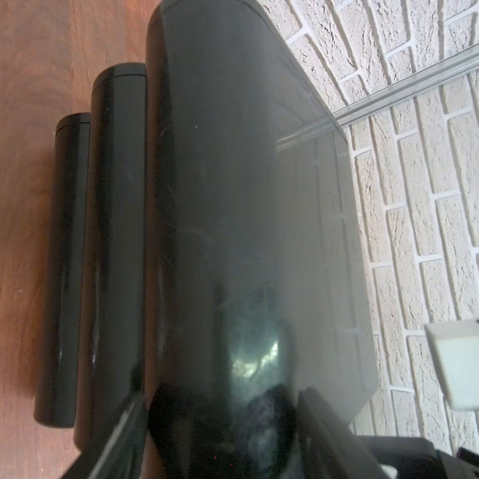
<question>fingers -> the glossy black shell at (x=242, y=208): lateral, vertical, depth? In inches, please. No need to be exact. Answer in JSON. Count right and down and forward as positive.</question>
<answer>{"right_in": 0, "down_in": -2, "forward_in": 1}</answer>
